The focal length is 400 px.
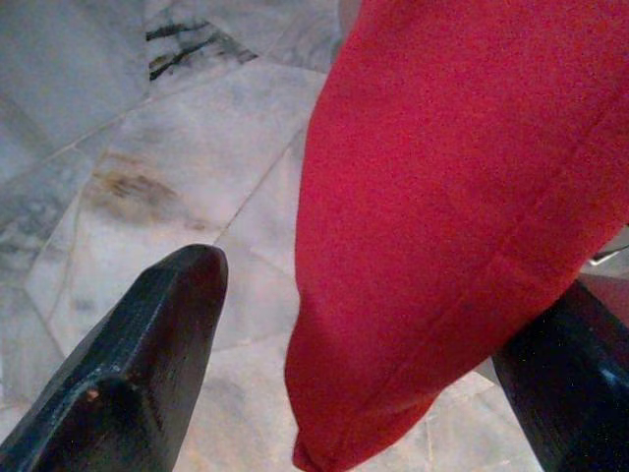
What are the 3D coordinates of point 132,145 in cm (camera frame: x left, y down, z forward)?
(32.3, -16.2, 69.7)

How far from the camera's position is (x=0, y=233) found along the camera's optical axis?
66.5 cm

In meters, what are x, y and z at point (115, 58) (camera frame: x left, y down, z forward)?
(0.369, -0.330, 0.728)

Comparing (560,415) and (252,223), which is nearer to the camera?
(560,415)

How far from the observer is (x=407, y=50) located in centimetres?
7.9

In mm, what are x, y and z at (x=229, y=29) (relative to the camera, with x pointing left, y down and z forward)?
(158, -379, 722)

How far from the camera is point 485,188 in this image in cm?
6.1

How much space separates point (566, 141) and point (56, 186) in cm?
79.4

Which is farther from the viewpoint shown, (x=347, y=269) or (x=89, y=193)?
(x=89, y=193)

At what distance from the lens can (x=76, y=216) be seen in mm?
674

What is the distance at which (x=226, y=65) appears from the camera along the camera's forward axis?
0.715 metres

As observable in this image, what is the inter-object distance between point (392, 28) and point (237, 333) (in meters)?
0.639

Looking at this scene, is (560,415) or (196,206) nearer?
(560,415)

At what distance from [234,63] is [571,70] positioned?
74.4 cm

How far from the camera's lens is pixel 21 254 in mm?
663

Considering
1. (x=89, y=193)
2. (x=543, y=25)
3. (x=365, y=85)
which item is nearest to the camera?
(x=543, y=25)

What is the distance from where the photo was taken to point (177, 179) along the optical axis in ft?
2.266

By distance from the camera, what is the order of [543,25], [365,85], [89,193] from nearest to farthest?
[543,25] → [365,85] → [89,193]

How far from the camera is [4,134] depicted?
705 millimetres

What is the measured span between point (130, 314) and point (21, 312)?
2.499ft

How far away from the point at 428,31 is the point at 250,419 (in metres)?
0.680

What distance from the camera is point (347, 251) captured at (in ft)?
0.258
